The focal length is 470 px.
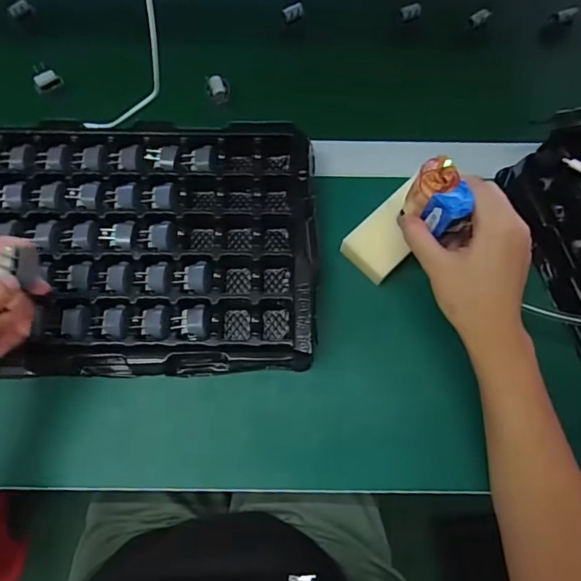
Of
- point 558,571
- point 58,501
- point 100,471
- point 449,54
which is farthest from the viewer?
point 58,501

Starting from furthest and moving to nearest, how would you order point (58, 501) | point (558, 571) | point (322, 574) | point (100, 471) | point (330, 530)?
point (58, 501)
point (330, 530)
point (322, 574)
point (100, 471)
point (558, 571)

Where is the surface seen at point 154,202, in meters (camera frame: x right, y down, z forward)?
(-0.119, -0.077, 0.414)

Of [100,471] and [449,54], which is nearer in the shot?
[100,471]

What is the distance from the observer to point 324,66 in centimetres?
56.9

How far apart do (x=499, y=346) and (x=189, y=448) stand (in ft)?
0.877

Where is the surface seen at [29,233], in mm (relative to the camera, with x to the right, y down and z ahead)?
(-221, -48, 399)

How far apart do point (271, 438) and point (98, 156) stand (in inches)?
11.43

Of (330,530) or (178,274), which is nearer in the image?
(178,274)

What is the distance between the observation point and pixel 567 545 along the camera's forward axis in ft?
1.100

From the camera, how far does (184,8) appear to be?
498 mm

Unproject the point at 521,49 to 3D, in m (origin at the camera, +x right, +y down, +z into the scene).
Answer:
(0.267, -0.279, 0.563)

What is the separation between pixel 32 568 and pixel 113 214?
0.945 m

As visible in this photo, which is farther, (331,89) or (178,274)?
(331,89)

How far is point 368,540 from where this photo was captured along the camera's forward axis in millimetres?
510

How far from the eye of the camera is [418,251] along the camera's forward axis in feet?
1.269

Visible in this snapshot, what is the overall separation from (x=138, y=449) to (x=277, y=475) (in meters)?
0.122

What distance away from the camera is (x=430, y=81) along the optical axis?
1.909 ft

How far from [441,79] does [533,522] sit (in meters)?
0.483

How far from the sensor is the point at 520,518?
0.362m

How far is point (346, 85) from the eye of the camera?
1.914ft

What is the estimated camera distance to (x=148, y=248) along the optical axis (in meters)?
0.400

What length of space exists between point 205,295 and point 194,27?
1.033 ft
